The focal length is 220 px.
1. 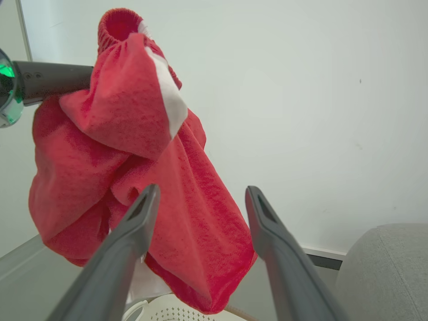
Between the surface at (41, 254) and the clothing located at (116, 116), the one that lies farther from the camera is the surface at (41, 254).
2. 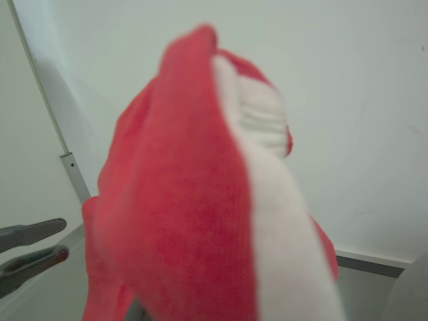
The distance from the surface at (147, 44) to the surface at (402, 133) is 57.1 cm.
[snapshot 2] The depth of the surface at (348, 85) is 42.0 cm.
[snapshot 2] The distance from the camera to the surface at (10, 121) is 56.0 cm.
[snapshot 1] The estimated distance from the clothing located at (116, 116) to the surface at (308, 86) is 59.5 cm.
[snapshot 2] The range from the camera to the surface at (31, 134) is 60.7 cm.
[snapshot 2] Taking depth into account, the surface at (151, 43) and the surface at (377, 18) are 44.8 cm apart.
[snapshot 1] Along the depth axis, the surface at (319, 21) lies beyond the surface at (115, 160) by 41.5 cm.
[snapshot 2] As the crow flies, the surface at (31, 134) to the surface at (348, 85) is 80.2 cm.
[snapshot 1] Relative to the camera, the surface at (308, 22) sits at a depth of 57.0 cm.
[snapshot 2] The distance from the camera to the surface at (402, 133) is 41.3 cm.
